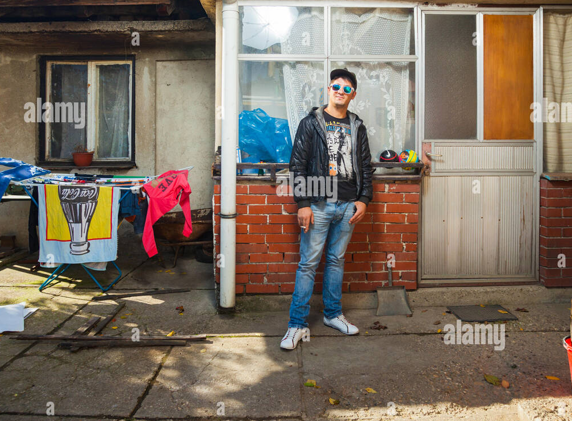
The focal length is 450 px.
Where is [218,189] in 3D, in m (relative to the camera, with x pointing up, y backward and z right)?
(0.21, -4.68, -0.69)

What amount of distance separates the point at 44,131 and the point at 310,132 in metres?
5.23

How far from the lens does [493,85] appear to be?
4.78 metres

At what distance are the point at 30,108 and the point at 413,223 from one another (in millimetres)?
6076

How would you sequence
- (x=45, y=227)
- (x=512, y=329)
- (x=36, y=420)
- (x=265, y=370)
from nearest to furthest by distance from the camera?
1. (x=36, y=420)
2. (x=265, y=370)
3. (x=512, y=329)
4. (x=45, y=227)

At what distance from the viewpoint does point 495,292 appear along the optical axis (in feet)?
15.5

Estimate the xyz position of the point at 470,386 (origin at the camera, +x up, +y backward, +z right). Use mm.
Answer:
(-1248, -3113, 1311)

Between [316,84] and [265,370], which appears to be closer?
[265,370]

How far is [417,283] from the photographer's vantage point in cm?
483

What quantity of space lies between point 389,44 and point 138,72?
406cm

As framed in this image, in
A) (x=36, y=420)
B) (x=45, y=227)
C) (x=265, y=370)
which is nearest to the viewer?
(x=36, y=420)

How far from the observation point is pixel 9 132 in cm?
714

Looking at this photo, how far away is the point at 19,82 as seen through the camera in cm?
714

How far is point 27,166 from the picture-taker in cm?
559

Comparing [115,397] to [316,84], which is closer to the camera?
[115,397]

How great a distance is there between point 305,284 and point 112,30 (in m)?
4.77

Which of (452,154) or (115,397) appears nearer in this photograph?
(115,397)

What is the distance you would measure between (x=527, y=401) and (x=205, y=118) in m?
5.72

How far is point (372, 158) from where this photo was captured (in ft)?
15.6

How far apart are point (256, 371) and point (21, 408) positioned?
61.1 inches

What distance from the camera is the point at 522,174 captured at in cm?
482

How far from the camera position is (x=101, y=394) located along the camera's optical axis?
3.12 m

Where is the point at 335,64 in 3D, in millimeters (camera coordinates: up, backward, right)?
(1568, -4805, 541)
